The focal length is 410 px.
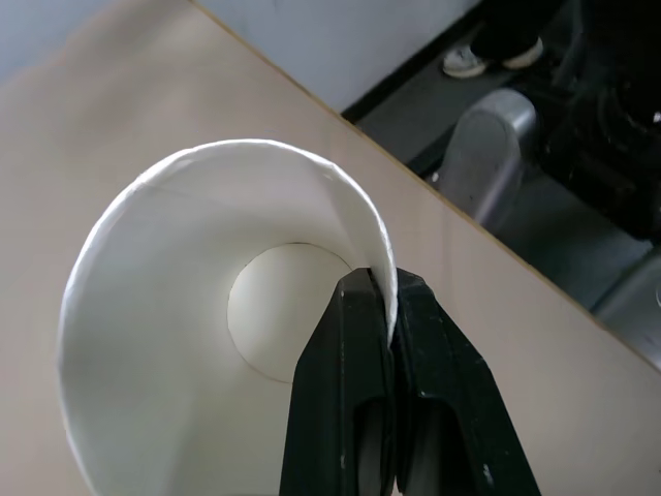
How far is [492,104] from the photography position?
41.8cm

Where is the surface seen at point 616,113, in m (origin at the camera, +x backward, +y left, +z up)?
(-0.353, -0.251, 0.121)

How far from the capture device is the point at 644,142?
35.0 cm

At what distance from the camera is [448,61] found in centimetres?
114.6

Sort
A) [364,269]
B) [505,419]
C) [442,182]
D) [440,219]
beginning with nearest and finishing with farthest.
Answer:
1. [505,419]
2. [364,269]
3. [440,219]
4. [442,182]

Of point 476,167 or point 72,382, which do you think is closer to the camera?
point 72,382

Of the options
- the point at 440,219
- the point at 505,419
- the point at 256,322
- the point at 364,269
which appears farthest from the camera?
the point at 440,219

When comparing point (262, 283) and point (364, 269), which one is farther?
point (262, 283)

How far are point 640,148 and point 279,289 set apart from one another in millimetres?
379

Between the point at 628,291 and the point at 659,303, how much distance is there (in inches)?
0.95

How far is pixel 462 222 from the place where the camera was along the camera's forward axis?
28.5 centimetres

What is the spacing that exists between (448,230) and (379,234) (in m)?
0.221

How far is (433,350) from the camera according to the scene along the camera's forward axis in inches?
2.52

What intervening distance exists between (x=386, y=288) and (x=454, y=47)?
4.294 feet

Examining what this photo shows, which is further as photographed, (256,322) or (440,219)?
(440,219)

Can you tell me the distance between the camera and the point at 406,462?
0.065 meters

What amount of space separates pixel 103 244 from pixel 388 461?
0.063 m

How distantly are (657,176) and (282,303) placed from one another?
1.293 feet

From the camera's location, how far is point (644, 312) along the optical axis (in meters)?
0.361

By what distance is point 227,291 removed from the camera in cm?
13.8

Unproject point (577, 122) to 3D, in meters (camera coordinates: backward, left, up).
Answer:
(-0.388, -0.238, 0.123)

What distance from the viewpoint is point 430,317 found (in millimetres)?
69

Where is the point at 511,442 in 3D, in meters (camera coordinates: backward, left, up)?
(-0.056, -0.025, -0.027)
